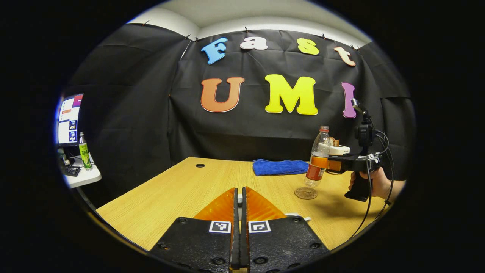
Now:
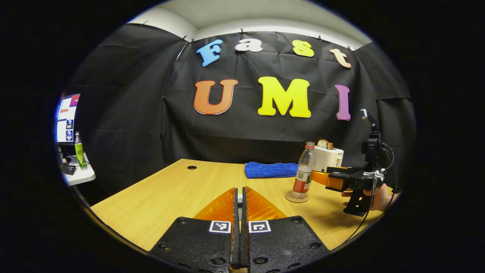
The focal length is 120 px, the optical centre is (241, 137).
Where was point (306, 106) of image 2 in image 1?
[313, 104]
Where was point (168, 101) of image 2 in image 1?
[174, 99]
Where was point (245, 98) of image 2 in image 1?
[252, 96]
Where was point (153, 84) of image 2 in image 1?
[158, 83]
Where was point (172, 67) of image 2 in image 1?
[177, 65]
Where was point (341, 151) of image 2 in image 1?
[348, 149]
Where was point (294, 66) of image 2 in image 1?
[300, 64]
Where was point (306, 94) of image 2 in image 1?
[313, 92]
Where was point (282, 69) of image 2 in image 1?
[288, 67]
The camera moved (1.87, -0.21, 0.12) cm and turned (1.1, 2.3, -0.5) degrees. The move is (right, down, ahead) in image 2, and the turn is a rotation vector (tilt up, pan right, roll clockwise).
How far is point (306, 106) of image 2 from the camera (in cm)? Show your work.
Same point in image 1: (313, 104)
Lens distortion: too large to triangulate
Depth by eye ≈ 64.0 cm
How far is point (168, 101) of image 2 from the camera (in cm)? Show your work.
Same point in image 1: (174, 99)
Lens distortion: too large to triangulate
Depth by eye ≈ 67.9 cm
